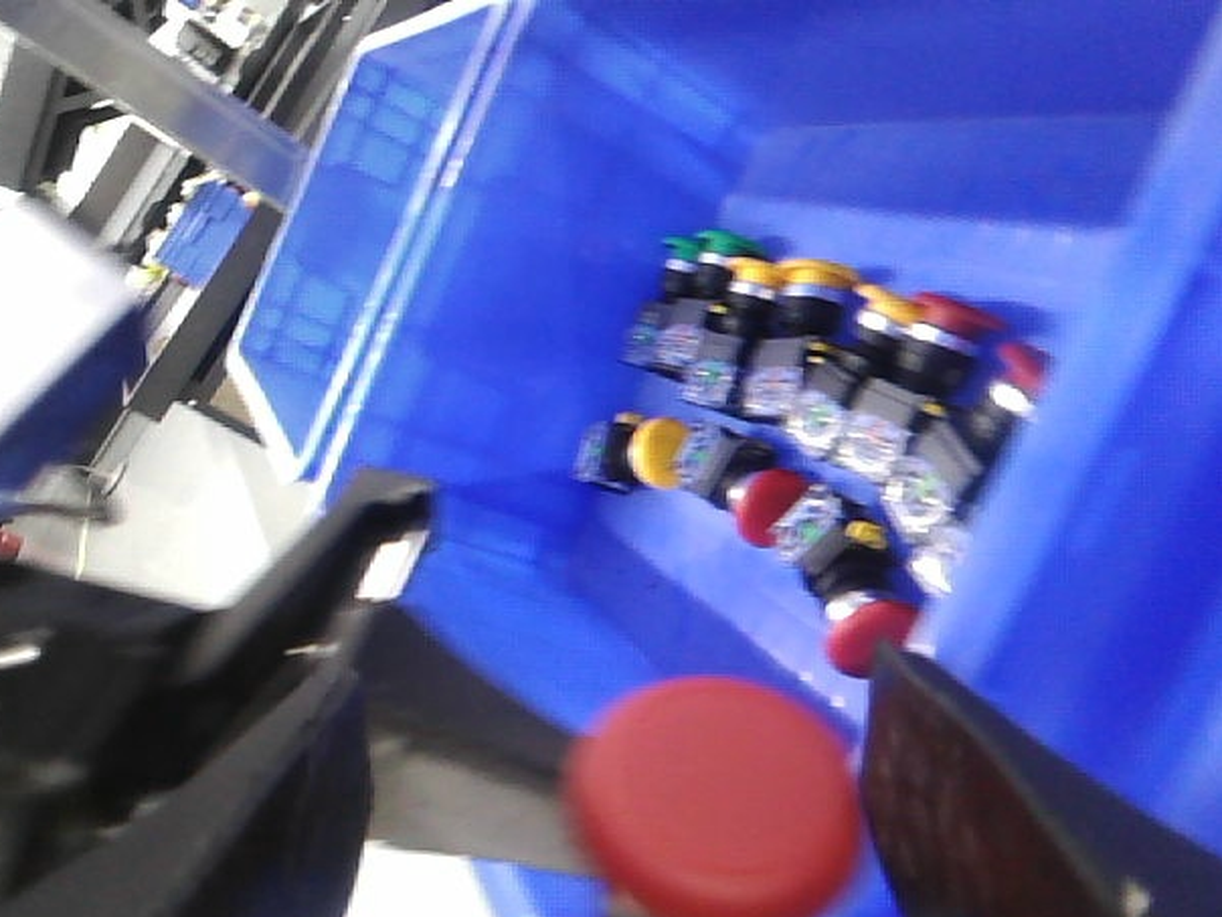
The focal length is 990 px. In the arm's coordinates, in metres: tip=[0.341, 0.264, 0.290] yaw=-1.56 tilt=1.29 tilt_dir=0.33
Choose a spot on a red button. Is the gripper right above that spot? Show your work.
Red button: at (711, 794)
Spot straight below the gripper: (673, 759)
Error right in the image ≈ 0.002 m
Error up in the image ≈ -0.004 m
Image right, in the arm's axes = (cos(yaw), sin(yaw)) = (cos(-1.56), sin(-1.56)) = (0.011, -1.000)
Image up, in the arm's axes = (-sin(yaw), cos(yaw)) = (1.000, 0.011)
Move = error right · image right + error up · image up = 0.002 · (0.011, -1.000) + (-0.004) · (1.000, 0.011) = (-0.004, -0.002) m
Goal = tip + move = (0.341, 0.264) + (-0.004, -0.002) = (0.337, 0.262) m
Distance to move = √((-0.004)² + (-0.002)²) = 0.004 m
Lined up (within 0.02 m)? 0.004 < 0.02, so yes
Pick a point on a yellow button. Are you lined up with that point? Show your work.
Yellow button: at (656, 440)
Spot straight below the gripper: (673, 759)
Error right in the image ≈ -0.160 m
Error up in the image ≈ 0.302 m
Image right, in the arm's axes = (cos(yaw), sin(yaw)) = (cos(-1.56), sin(-1.56)) = (0.011, -1.000)
Image up, in the arm's axes = (-sin(yaw), cos(yaw)) = (1.000, 0.011)
Move = error right · image right + error up · image up = -0.160 · (0.011, -1.000) + 0.302 · (1.000, 0.011) = (0.300, 0.163) m
Goal = tip + move = (0.341, 0.264) + (0.300, 0.163) = (0.641, 0.427) m
Distance to move = √(0.300² + 0.163²) = 0.341 m
Lined up (within 0.02 m)? 0.341 ≥ 0.02, so no
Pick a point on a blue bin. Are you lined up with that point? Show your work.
Blue bin: at (1034, 160)
Spot straight below the gripper: (673, 759)
Error right in the image ≈ 0.048 m
Error up in the image ≈ 0.295 m
Image right, in the arm's axes = (cos(yaw), sin(yaw)) = (cos(-1.56), sin(-1.56)) = (0.011, -1.000)
Image up, in the arm's axes = (-sin(yaw), cos(yaw)) = (1.000, 0.011)
Move = error right · image right + error up · image up = 0.048 · (0.011, -1.000) + 0.295 · (1.000, 0.011) = (0.296, -0.045) m
Goal = tip + move = (0.341, 0.264) + (0.296, -0.045) = (0.637, 0.219) m
Distance to move = √(0.296² + (-0.045)²) = 0.299 m
Lined up (within 0.02 m)? 0.299 ≥ 0.02, so no
